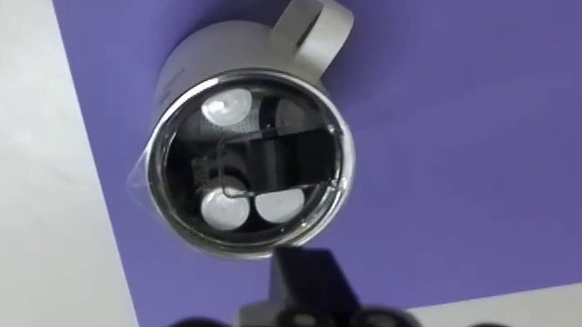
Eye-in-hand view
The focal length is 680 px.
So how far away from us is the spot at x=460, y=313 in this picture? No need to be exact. Roughly 442 mm
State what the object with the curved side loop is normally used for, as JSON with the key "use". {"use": "holding drinks"}
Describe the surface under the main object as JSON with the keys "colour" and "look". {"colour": "purple", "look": "flat and plain"}
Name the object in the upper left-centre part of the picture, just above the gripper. a mug with a lid
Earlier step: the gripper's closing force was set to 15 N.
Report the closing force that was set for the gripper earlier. 15 N
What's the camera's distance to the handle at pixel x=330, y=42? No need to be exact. Roughly 277 mm
